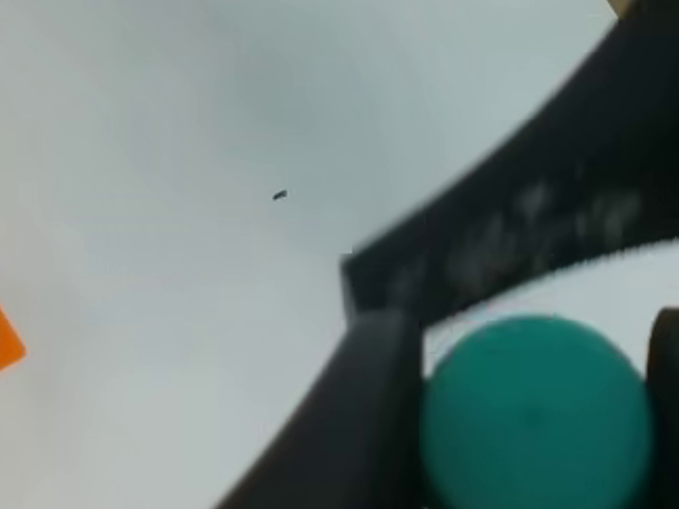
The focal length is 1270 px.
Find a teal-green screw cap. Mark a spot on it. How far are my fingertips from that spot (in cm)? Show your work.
Where the fingertips would meet: pixel (532, 403), depth ~ 12.4 cm
Teal-green screw cap: pixel (535, 409), depth ~ 10.7 cm
Forward = object depth - fingertip depth = 10.7 - 12.4 = -1.7 cm
Right of the fingertips ~ 0.0 cm
Down from the fingertips ~ -0.3 cm
Distance = sqrt(forward**2 + right**2 + down**2) = sqrt((-1.7)**2 + 0.0**2 + (-0.3)**2) = 1.7 cm
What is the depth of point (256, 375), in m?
0.398
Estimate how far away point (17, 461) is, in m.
0.339
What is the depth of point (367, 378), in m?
0.105
